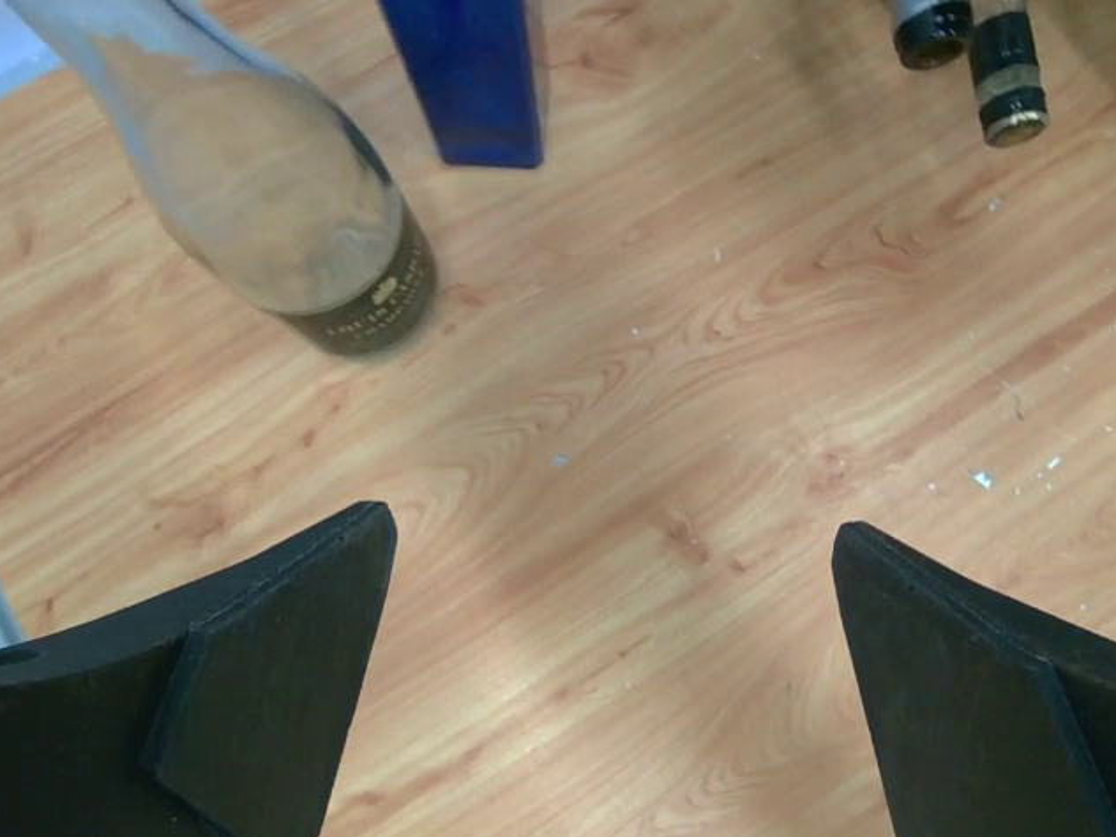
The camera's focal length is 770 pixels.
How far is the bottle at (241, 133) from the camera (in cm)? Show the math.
Real span ≈ 6.5 cm
Opposite edges: (159, 216), (298, 77)
Span in pixels = √((298 − 159)² + (216 − 77)²) = 197 px
Depth = focal length × real span ÷ span in pixels = 770 × 6.5 ÷ 197 = 25.4 cm
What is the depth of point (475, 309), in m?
0.42
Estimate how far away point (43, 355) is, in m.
0.42
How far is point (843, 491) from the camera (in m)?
0.42
